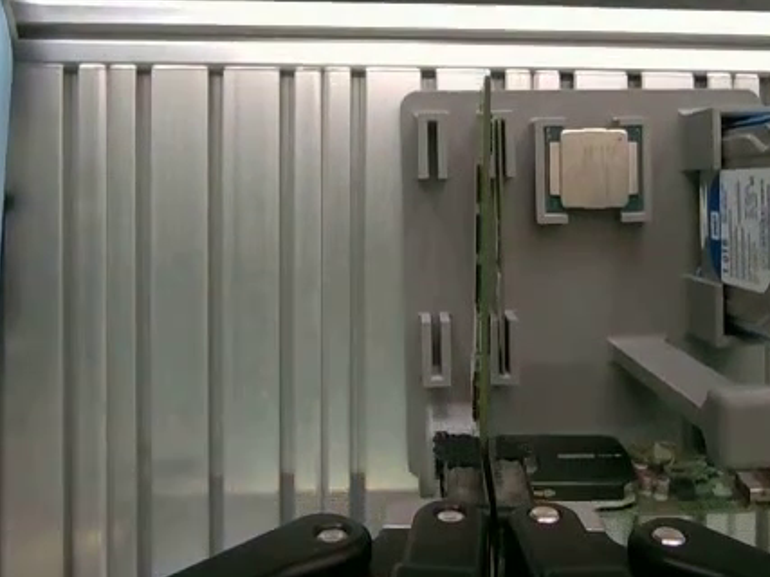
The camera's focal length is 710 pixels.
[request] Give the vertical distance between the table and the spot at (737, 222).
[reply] about 5.8 centimetres
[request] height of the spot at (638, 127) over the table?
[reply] about 1.8 centimetres
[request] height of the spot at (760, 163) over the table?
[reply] about 8.1 centimetres
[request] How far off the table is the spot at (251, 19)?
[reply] about 0.0 centimetres
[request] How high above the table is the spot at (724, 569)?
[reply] about 31.5 centimetres
